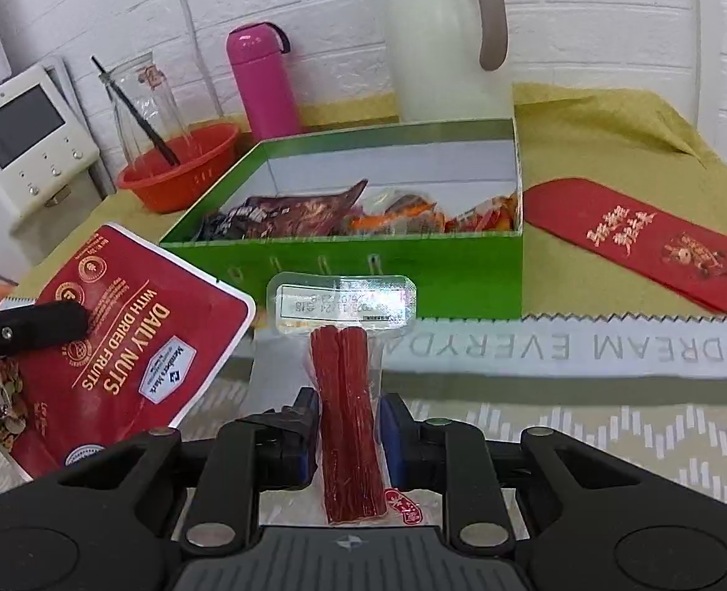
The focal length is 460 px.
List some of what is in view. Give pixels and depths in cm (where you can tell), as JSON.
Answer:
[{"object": "glass carafe", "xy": [143, 105]}, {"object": "pink flask", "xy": [262, 80], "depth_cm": 49.4}, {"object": "red nut pouch", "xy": [125, 342], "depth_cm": 16.7}, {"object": "white countertop appliance", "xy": [0, 143], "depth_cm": 53.1}, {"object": "orange basket", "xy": [181, 168]}, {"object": "yellow cloth", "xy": [599, 143], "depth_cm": 47.0}]

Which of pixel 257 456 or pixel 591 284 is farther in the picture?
pixel 591 284

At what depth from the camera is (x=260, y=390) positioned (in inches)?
11.27

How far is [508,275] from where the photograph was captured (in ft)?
0.896

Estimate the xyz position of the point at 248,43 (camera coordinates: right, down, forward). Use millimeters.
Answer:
(-130, -288, 467)

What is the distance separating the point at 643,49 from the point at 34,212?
2.982 ft

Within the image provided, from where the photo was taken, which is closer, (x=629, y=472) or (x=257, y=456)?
(x=629, y=472)

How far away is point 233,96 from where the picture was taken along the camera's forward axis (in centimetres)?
60.6

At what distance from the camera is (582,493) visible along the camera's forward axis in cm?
6.3

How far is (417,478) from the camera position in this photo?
0.310ft

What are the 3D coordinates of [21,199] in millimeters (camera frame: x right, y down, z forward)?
(-523, -145, 562)

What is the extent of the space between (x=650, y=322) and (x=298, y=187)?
0.384 m

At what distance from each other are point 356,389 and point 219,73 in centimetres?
59.5

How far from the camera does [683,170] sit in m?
0.399

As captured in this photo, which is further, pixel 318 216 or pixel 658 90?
pixel 658 90

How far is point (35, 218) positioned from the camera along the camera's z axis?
0.625 metres

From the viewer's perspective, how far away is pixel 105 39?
0.576m

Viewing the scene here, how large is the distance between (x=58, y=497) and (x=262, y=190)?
46.7 centimetres
